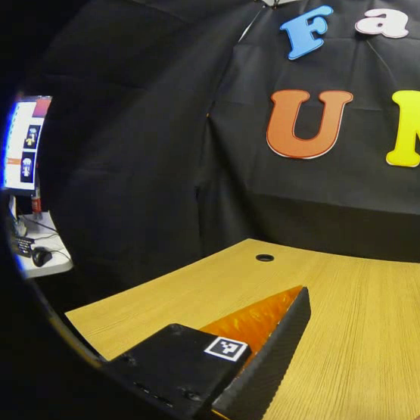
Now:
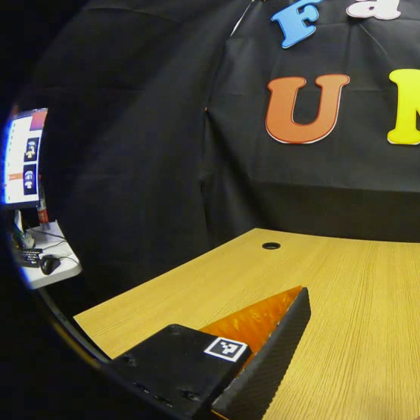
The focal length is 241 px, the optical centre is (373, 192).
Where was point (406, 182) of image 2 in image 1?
[401, 203]
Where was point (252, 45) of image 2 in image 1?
[259, 53]
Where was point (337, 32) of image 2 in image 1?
[344, 48]
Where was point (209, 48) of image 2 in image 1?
[216, 52]
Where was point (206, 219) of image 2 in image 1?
[199, 227]
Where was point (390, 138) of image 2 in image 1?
[389, 159]
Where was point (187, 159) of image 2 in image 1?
[185, 164]
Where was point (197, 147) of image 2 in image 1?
[197, 153]
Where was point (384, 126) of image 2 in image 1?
[383, 147]
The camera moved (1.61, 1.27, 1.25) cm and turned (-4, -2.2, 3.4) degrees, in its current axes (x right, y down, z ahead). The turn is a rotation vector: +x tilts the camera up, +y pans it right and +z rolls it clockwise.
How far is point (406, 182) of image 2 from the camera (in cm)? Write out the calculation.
In image 1: (401, 203)
Lens distortion: small
Without the rotation = (401, 203) rotated by (4, 2.2, -3.4) degrees = (411, 184)
Parallax in x = 411 - 406 = 5 px, too small to triangulate
Depth ≈ 69.9 cm
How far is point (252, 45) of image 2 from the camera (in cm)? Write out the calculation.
In image 1: (259, 53)
Lens distortion: too large to triangulate
Depth ≈ 70.9 cm
